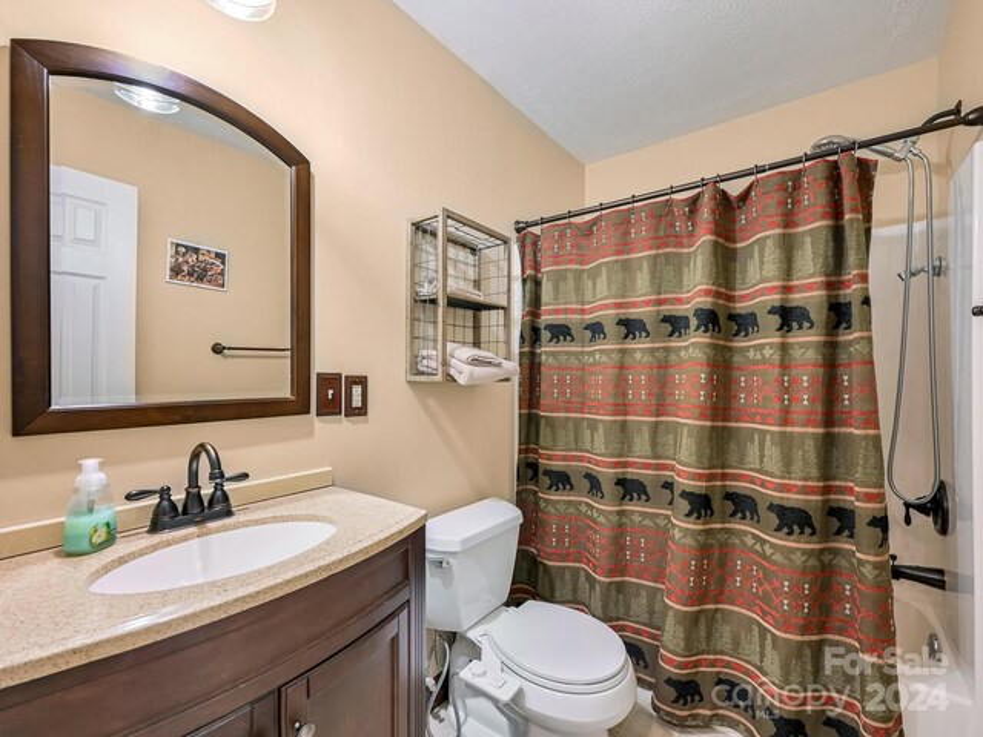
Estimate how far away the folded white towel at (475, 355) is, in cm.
146.4
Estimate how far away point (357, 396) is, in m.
1.296
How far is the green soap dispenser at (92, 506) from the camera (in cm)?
76.4
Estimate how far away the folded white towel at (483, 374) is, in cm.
143.5
